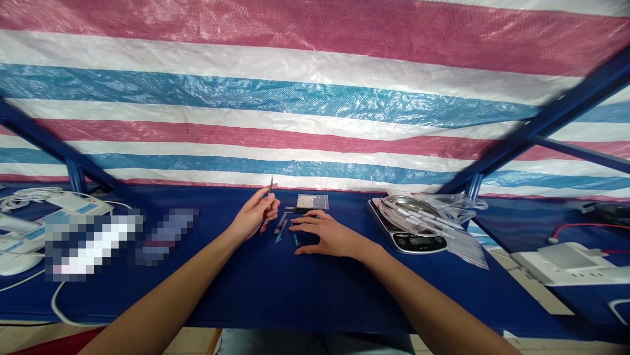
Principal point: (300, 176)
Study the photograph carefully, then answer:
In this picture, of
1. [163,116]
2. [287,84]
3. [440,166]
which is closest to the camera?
[287,84]

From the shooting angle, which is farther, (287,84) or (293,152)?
(293,152)

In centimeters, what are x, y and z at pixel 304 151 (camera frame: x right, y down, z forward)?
(1.3, -10.0, 45.8)

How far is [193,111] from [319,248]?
1.702 ft

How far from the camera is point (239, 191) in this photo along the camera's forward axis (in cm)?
54.8

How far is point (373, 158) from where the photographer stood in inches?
18.39

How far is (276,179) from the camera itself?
0.54 metres

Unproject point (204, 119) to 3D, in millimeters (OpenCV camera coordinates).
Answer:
(-242, -193, 389)

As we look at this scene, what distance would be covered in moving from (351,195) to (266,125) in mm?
413

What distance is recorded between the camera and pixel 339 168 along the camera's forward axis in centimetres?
50.1

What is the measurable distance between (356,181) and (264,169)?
0.32 meters

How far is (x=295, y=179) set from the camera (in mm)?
532

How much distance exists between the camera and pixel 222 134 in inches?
16.87

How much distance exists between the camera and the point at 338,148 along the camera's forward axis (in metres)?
0.43

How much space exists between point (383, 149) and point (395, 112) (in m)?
0.13

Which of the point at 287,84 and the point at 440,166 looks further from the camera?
the point at 440,166

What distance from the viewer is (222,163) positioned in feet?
1.68

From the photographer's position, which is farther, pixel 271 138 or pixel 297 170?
pixel 297 170

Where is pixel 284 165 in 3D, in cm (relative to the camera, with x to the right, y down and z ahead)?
(-5.1, -5.0, 50.0)

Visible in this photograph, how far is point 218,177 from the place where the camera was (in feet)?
1.77

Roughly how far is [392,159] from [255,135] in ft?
1.33

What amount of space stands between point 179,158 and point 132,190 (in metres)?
0.28

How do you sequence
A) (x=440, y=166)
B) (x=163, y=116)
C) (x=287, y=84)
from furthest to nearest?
(x=440, y=166) > (x=163, y=116) > (x=287, y=84)
